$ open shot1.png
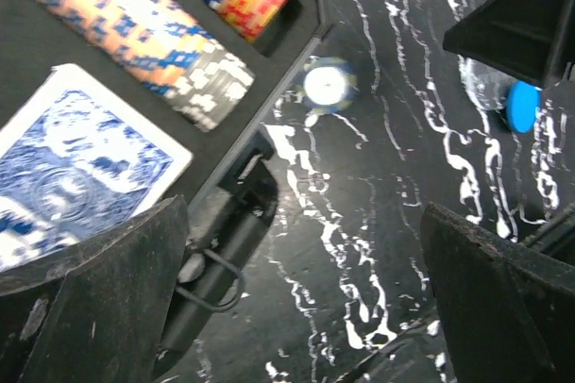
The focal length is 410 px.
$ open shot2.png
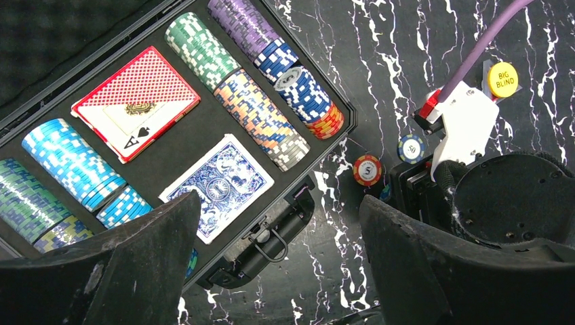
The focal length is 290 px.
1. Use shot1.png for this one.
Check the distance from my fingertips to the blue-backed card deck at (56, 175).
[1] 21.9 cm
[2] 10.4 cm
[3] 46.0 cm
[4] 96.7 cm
2
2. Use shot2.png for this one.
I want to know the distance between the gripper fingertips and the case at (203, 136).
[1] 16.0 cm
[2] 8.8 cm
1
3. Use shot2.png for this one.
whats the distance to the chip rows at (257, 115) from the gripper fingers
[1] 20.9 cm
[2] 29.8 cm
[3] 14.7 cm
3
